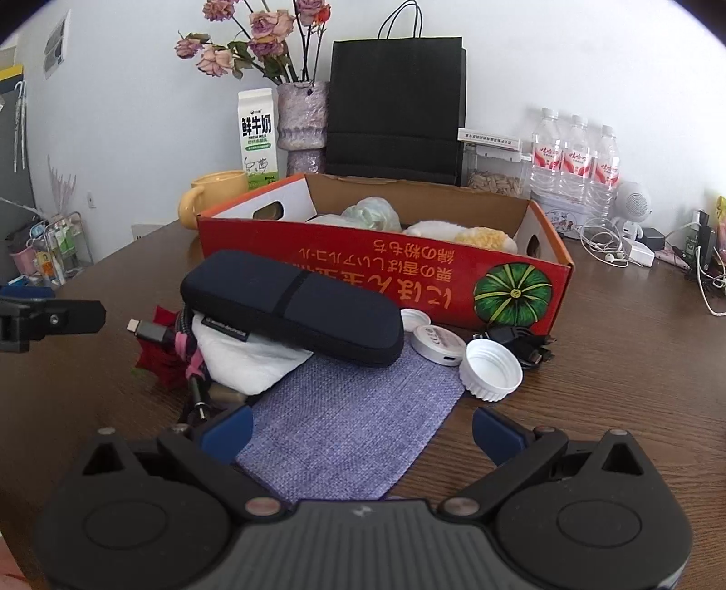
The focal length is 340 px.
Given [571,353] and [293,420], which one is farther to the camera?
[571,353]

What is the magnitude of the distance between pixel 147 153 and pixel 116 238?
20.24 inches

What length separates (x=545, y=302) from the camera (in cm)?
22.0

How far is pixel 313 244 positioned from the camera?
0.255 meters

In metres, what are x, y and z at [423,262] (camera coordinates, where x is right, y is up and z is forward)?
(0.042, 0.047, 0.235)

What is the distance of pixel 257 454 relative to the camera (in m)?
0.153

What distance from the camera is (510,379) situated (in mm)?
194

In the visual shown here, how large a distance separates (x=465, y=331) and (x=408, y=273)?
6.3 cm

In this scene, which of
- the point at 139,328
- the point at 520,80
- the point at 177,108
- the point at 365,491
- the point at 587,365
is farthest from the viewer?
the point at 177,108

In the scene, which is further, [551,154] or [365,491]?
[551,154]

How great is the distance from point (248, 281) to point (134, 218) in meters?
1.271

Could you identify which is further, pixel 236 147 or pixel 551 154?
pixel 236 147

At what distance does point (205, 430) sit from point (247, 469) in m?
0.068

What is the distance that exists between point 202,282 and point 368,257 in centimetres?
12.1

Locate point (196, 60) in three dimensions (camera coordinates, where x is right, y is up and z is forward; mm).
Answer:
(-474, 757, 637)

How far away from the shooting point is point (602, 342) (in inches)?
9.73

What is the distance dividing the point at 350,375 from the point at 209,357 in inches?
3.16

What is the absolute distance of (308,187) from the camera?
461 millimetres

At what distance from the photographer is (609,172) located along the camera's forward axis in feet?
1.491

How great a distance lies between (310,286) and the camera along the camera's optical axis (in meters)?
0.201

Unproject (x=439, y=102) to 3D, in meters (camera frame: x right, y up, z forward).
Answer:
(0.127, 0.378, 0.465)

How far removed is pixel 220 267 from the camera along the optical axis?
0.197 m

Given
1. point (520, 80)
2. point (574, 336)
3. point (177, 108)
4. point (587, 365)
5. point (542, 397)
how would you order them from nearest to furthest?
1. point (542, 397)
2. point (587, 365)
3. point (574, 336)
4. point (520, 80)
5. point (177, 108)
